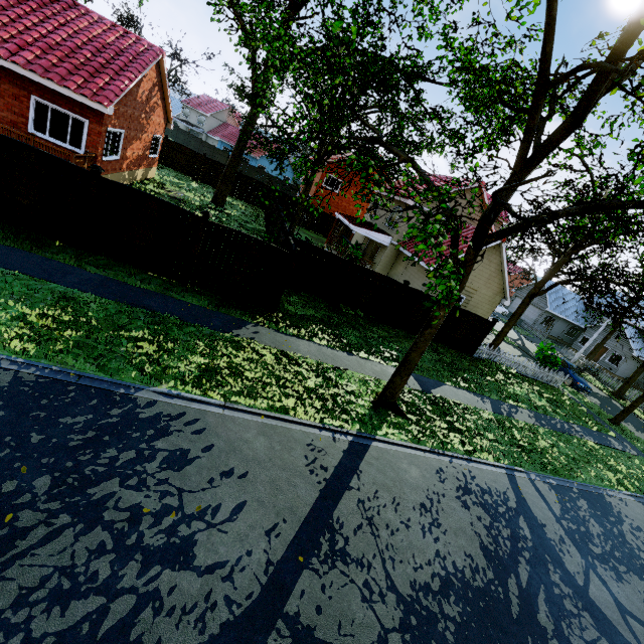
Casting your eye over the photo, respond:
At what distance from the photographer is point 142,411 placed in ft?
20.2

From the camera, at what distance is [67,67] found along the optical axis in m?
12.8

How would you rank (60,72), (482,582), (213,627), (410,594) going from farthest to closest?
(60,72)
(482,582)
(410,594)
(213,627)

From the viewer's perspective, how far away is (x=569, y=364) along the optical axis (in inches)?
961

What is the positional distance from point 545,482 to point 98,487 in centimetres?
1237

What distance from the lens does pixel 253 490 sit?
18.7 ft

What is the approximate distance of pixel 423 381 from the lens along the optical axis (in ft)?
42.0

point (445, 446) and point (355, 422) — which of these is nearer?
point (355, 422)

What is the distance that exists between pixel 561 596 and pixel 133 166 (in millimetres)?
24692

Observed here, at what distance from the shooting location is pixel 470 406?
12812mm

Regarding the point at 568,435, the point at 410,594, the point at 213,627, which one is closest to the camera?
the point at 213,627

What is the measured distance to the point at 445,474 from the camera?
335 inches

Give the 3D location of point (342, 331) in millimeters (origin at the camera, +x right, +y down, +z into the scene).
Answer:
(861, 399, 13445)

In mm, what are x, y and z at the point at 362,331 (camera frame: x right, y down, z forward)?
(1806, 424, 14273)

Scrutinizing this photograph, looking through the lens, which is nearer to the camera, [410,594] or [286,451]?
[410,594]

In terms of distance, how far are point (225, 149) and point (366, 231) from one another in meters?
44.9

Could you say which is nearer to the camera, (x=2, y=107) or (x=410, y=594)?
(x=410, y=594)

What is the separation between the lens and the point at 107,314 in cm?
791

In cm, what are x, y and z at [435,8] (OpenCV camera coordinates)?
(736, -2037, 2092)

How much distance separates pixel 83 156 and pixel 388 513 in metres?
16.7

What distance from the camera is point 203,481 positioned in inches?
215

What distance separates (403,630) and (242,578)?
101 inches

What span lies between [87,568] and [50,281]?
7002 millimetres
